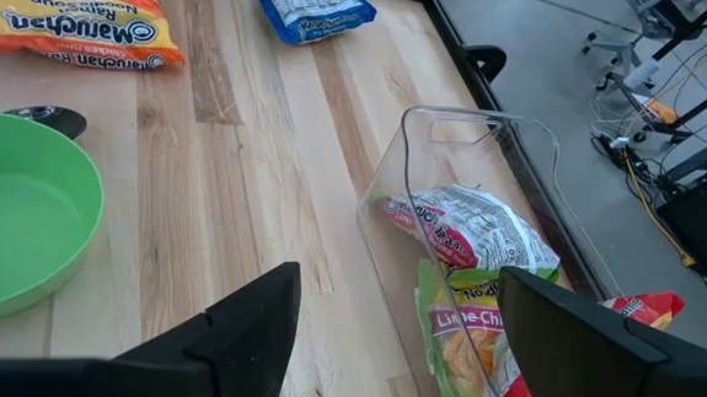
Taking min over x of the image's centre point and the bowl at pixel (37,192), which would be picked, the centre or the object? Return JSON. Answer: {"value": "the object"}
If the wrist turned the camera toward the bowl at pixel (37,192), would it be turning left or right? Return JSON. Answer: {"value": "left"}
